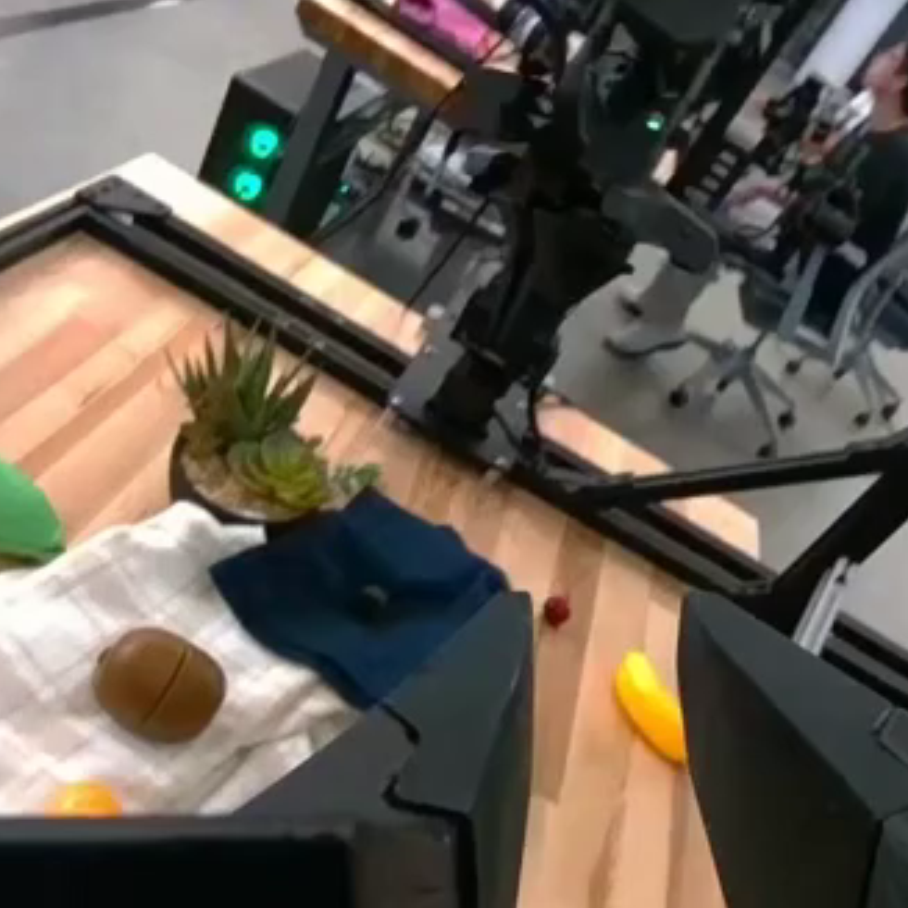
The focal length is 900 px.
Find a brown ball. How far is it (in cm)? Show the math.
Pixel: (159, 678)
Edges: (99, 656), (214, 713)
Size in pixels = sqrt((214 - 99)**2 + (713 - 656)**2) = 128 px
Real size ~ 6.5 cm
Distance = focal length * real size / size in pixels = 900 * 6.5 / 128 = 45.7 cm
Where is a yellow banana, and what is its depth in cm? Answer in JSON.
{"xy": [653, 709], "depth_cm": 68.6}
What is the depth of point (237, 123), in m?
2.143
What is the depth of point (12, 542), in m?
0.508
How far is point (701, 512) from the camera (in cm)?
97.9
